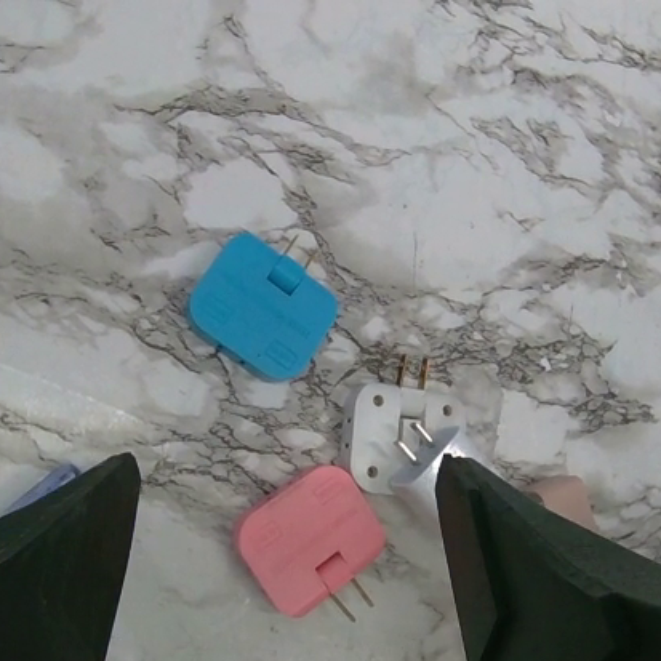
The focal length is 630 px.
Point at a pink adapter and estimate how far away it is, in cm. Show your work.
Pixel: (312, 535)
Opposite edges: (262, 589), (375, 516)
Size in pixels = sqrt((375 - 262)^2 + (589 - 516)^2) = 135 px
True size: about 6.5 cm
Distance from the camera = focal length * true size / size in pixels = 630 * 6.5 / 135 = 30.3 cm
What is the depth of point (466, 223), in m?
0.367
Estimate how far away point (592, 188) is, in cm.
40.3
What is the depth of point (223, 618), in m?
0.297
